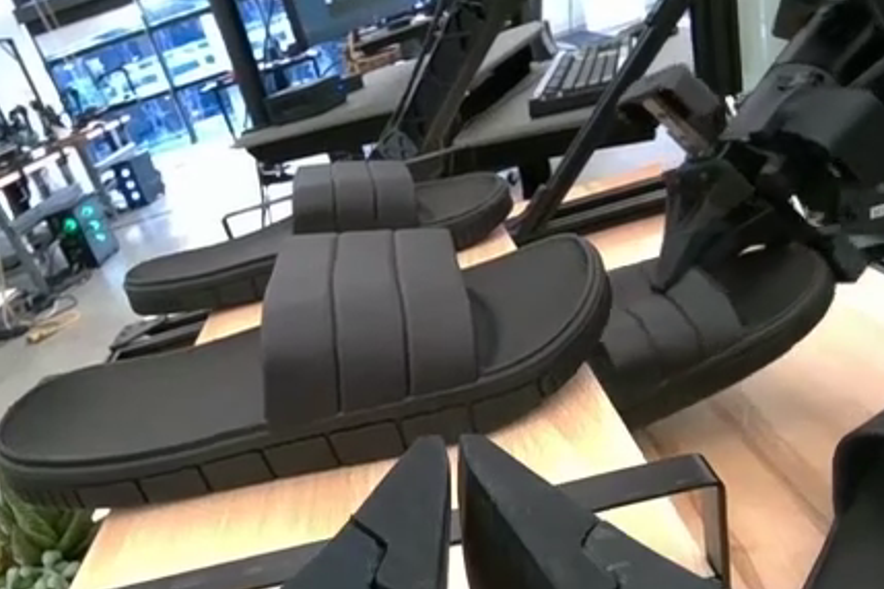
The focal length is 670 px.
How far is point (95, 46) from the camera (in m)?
4.649
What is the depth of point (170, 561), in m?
0.228
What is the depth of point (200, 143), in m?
4.999
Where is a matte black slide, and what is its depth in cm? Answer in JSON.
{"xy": [404, 347], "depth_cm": 22.0}
